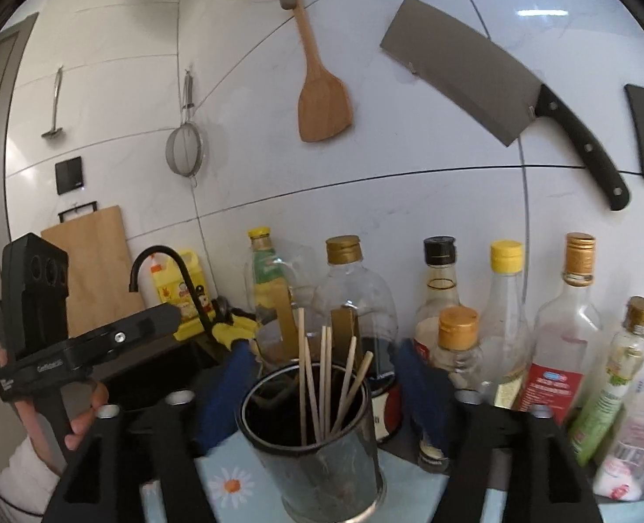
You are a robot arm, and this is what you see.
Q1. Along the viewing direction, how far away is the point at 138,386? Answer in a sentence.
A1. It's 541 millimetres away.

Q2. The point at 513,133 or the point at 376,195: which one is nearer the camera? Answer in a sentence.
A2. The closer one is the point at 513,133.

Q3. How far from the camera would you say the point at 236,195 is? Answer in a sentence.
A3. The depth is 545 millimetres.

